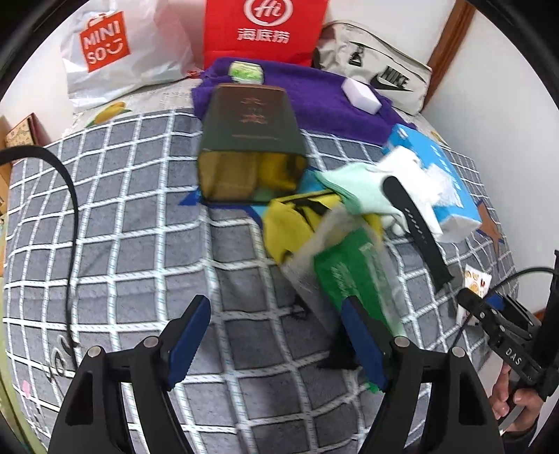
Along the viewing direction, how far away is the spot at x=383, y=188 in centimetres? Format: JSON Answer: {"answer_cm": 17.9}
depth check: the spot at x=433, y=104 beyond the spot at x=133, y=139? Format: JSON Answer: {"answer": true}
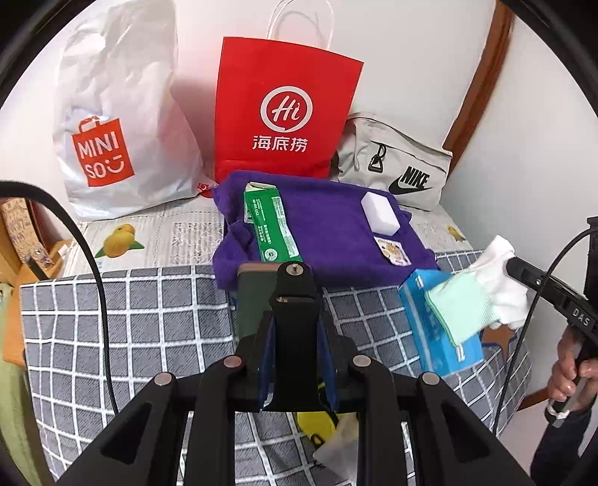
Along the viewing direction, how far away is the spot at x=216, y=116 in centimetres? Format: JSON Answer: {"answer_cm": 29.3}
depth check: the spot at x=310, y=84 beyond the spot at x=288, y=270? Format: JSON Answer: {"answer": true}
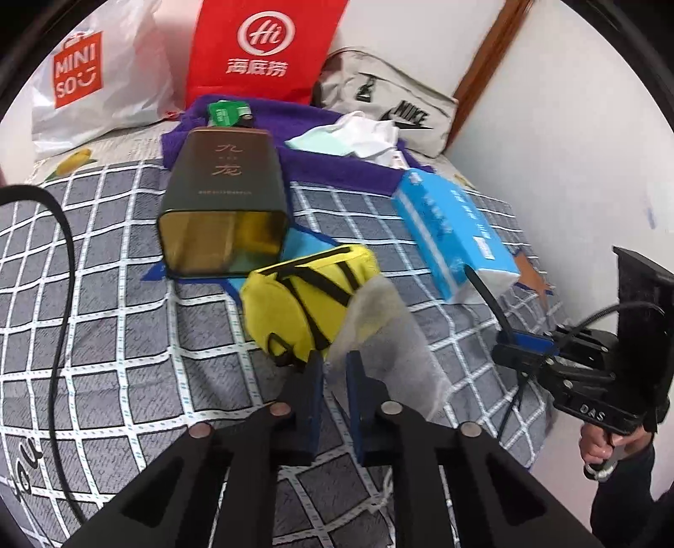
Along the viewing direction, how far away is the spot at x=139, y=154 in centimetres? Format: JSON Answer: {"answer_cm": 21.4}
depth check: the spot at x=446, y=325 beyond the spot at x=265, y=98? Format: JSON Answer: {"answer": false}
